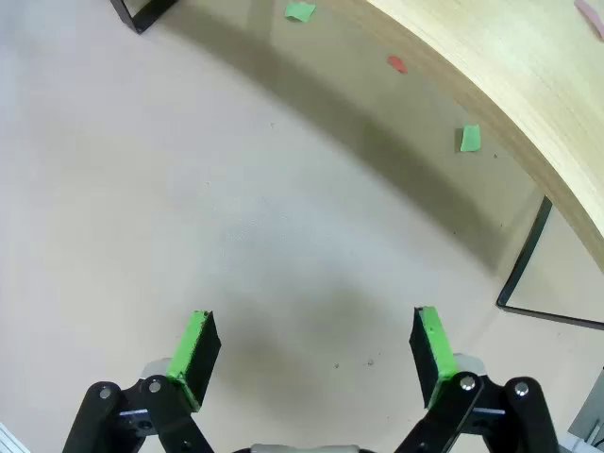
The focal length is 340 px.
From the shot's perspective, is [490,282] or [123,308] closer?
[123,308]

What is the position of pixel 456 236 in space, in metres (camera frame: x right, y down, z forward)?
(0.125, 0.003, 0.256)

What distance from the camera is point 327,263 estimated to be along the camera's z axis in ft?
0.80

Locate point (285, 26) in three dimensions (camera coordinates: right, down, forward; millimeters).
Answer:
(-14, -176, 253)

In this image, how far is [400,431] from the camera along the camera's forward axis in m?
0.24

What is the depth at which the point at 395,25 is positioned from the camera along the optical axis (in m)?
0.10

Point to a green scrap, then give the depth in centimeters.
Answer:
(471, 139), 26.3 centimeters

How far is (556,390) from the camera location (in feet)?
0.85

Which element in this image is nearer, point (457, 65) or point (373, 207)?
point (457, 65)

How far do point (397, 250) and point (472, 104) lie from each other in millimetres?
153

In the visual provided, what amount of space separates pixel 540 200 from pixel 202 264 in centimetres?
30.6

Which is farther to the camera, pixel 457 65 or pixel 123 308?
pixel 123 308

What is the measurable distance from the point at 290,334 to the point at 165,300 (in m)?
0.09

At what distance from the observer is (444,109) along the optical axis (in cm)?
26.2

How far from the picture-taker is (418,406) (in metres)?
0.24

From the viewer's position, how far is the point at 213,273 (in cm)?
23.6

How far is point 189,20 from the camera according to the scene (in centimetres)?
24.6

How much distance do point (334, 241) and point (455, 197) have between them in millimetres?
108
